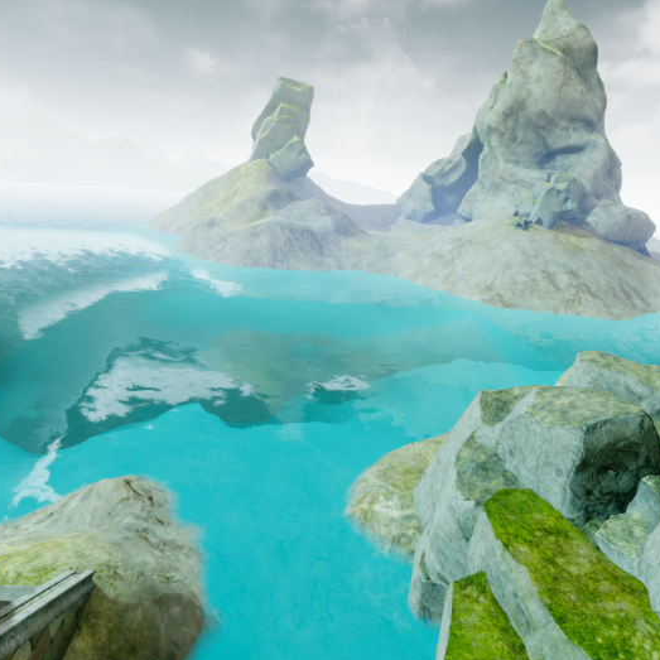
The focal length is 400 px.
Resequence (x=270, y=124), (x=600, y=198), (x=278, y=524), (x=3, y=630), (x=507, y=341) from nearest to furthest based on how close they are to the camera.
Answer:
(x=3, y=630) < (x=278, y=524) < (x=507, y=341) < (x=600, y=198) < (x=270, y=124)

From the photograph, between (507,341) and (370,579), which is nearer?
(370,579)

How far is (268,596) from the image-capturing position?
918cm

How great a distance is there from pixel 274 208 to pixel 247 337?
21.1 m

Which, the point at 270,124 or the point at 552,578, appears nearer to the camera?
the point at 552,578

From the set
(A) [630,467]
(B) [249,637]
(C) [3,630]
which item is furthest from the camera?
(B) [249,637]

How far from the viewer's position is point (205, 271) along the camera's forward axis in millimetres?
42051

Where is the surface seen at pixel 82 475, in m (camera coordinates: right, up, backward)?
(-7.37, -4.29, -11.76)

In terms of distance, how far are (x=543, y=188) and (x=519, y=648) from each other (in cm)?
4490

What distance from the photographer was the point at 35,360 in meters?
31.8

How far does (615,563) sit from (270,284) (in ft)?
120

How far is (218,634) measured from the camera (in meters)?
7.90

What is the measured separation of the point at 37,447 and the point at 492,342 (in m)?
31.2

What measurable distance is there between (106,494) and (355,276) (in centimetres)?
3716

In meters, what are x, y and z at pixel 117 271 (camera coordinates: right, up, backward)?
(-27.60, 7.61, -50.93)

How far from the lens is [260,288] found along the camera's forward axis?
39.5 meters

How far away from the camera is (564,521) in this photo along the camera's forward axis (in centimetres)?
691

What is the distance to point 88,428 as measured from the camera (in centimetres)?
2398

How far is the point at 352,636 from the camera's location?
860 centimetres

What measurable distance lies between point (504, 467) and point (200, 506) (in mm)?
7799

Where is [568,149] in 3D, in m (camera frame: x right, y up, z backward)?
(27.86, 21.27, -48.32)

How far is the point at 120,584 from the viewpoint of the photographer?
23.2ft
